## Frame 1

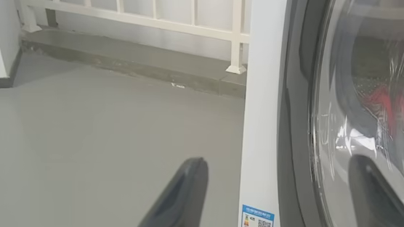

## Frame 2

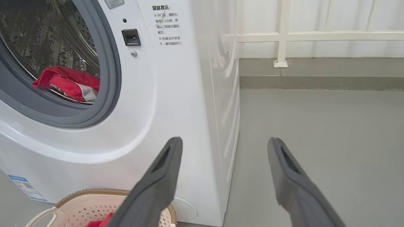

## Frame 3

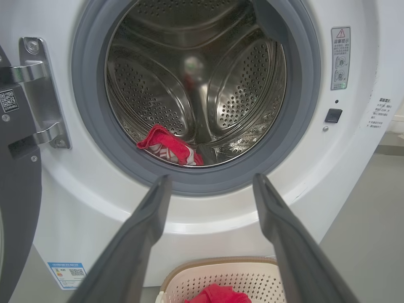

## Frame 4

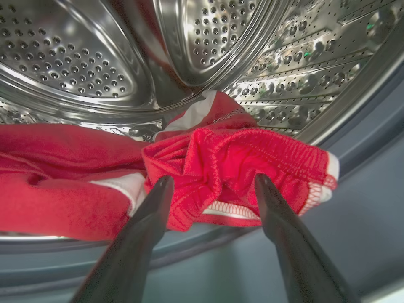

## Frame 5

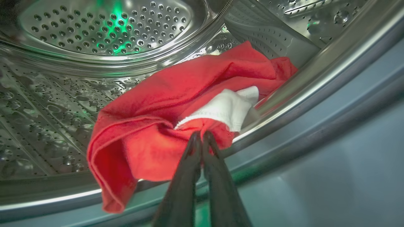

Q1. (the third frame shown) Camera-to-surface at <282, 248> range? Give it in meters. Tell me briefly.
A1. Estimated at 0.07 meters.

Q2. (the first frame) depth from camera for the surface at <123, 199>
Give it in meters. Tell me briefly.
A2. Roughly 0.97 meters from the viewpoint.

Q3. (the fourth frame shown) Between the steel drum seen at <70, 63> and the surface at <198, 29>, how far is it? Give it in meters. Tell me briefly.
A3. ~0.20 meters

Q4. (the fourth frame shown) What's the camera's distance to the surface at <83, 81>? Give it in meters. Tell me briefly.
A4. Close to 0.34 meters.

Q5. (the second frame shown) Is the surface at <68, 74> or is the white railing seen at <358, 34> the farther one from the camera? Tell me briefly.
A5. The white railing seen at <358, 34>, I'd say.

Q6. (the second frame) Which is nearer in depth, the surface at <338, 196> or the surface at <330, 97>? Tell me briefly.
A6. Pretty sure it's the surface at <338, 196>.

